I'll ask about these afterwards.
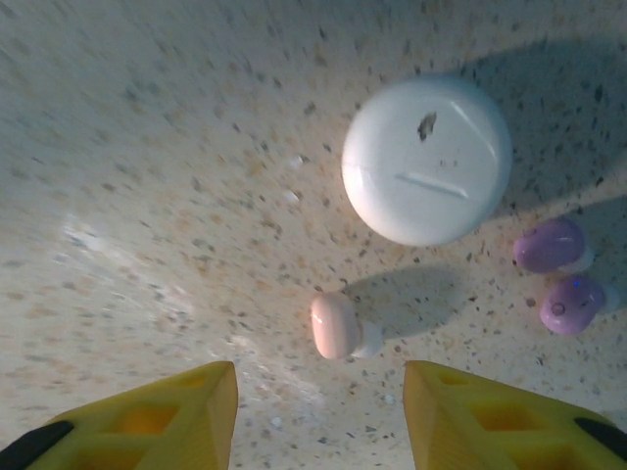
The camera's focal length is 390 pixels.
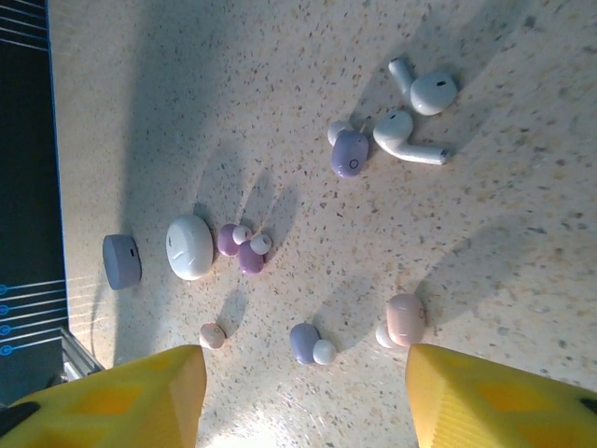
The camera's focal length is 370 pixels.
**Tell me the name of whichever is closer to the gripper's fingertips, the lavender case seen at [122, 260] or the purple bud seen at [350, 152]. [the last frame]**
the purple bud

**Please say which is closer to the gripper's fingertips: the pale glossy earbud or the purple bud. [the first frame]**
the pale glossy earbud

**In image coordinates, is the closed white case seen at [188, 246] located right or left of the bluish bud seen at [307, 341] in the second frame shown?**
left

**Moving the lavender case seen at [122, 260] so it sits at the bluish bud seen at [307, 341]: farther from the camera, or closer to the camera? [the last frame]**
closer

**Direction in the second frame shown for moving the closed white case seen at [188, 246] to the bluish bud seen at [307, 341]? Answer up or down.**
down

